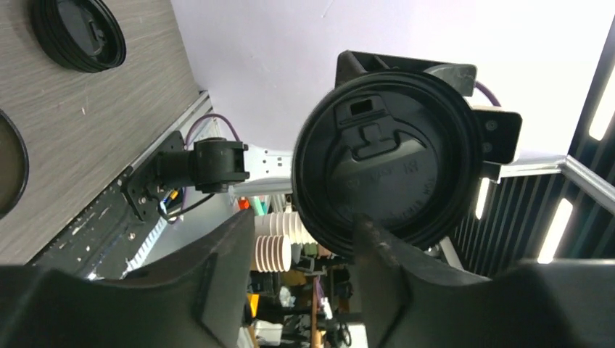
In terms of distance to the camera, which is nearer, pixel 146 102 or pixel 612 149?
pixel 146 102

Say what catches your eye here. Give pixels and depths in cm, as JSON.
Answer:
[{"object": "lid", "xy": [384, 160], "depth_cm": 15.3}]

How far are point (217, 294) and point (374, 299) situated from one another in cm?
4.5

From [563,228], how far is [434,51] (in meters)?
2.679

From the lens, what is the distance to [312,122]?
0.485ft

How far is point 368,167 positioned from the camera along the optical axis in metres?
0.154

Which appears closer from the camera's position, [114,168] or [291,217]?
[114,168]

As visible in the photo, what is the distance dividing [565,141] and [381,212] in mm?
912

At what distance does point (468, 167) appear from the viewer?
14.6cm

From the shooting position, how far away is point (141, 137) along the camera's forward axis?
1.644 feet

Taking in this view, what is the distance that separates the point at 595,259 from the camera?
2265mm

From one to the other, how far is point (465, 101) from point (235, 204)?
2.799ft

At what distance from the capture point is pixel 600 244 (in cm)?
223.2

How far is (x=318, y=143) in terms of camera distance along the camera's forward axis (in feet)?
0.504

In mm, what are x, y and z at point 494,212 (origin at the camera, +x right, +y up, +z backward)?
(2138, -411, -3542)

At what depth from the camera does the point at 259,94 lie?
0.774 m

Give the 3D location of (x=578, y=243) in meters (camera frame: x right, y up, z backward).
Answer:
(2.117, -0.525, -2.418)

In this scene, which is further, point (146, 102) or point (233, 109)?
point (233, 109)
